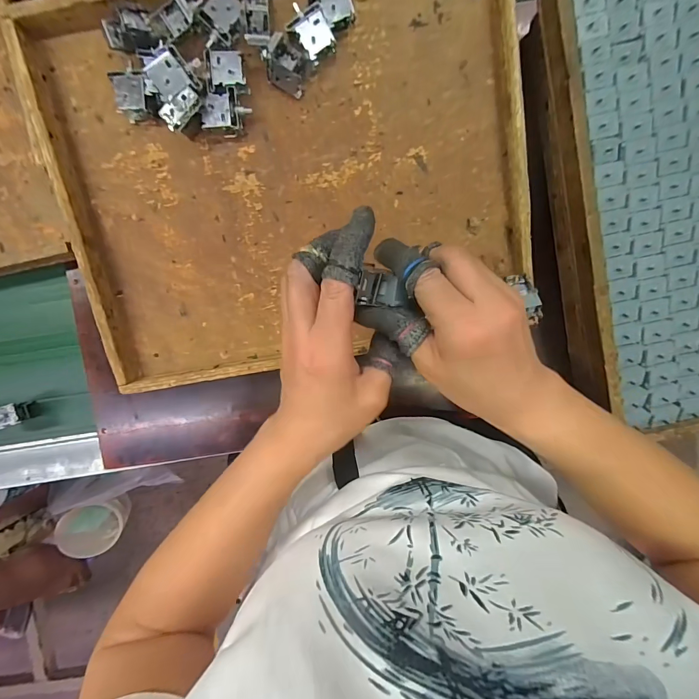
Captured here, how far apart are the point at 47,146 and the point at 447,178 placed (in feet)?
1.38

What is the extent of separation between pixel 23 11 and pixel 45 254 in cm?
22.6

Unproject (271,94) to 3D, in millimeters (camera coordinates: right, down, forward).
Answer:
(-83, -271, 381)

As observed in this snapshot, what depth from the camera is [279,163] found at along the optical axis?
15.63 inches

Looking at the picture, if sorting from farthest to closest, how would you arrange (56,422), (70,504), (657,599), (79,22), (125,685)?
(70,504) > (56,422) > (79,22) > (125,685) > (657,599)

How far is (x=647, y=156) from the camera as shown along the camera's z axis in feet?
1.17

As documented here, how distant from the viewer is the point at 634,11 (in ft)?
1.11

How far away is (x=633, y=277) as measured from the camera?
37.5 cm

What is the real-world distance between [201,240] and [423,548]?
1.250 ft

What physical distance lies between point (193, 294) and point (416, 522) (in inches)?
13.79

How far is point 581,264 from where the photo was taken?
15.25 inches

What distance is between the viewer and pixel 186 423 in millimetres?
457

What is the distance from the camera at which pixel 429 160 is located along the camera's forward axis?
399 millimetres

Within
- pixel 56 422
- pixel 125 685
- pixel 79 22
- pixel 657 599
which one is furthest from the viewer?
pixel 56 422

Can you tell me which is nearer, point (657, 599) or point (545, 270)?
point (657, 599)

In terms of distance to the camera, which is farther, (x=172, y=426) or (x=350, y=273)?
(x=172, y=426)

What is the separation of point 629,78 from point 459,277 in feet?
1.06

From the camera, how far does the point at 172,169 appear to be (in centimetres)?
39.7

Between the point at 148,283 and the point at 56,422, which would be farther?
the point at 56,422

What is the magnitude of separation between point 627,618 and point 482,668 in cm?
7.4

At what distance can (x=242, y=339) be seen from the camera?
0.44 metres

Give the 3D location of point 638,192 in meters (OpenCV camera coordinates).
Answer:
(0.291, -0.158, 0.361)

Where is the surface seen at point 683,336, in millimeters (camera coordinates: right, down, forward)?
(357, -14, 383)
